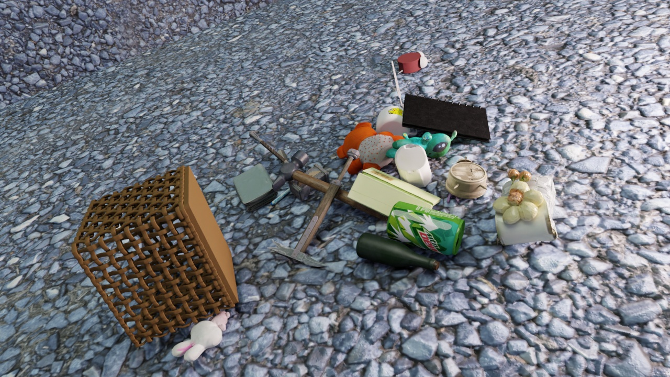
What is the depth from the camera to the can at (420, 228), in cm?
99.0
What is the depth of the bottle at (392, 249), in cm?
98.2
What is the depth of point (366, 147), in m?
1.236
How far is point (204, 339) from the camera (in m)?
0.930
